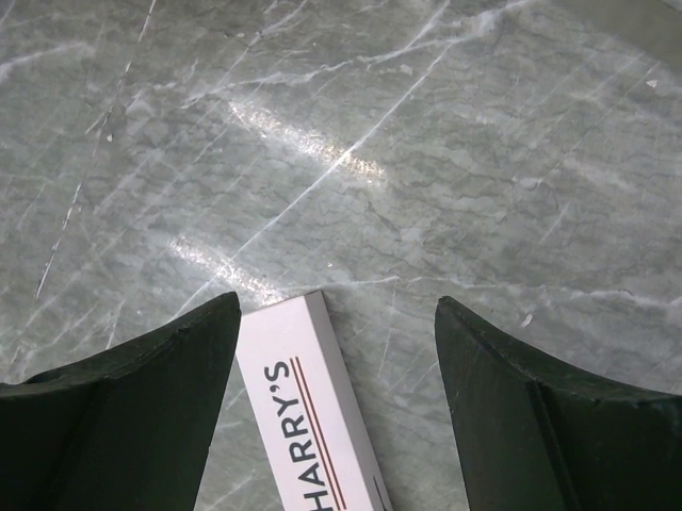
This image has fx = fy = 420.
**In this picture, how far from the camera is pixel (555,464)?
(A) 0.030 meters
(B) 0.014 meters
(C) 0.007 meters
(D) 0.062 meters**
D

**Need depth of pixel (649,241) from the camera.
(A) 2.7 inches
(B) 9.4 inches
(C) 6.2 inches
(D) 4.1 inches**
B

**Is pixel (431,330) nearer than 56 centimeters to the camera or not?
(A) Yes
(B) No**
A

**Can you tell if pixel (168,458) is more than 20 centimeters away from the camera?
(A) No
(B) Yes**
A

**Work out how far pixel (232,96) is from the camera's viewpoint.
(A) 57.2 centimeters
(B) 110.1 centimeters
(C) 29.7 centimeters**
C

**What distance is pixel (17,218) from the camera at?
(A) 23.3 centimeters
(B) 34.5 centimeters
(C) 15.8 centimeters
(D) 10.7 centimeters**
B

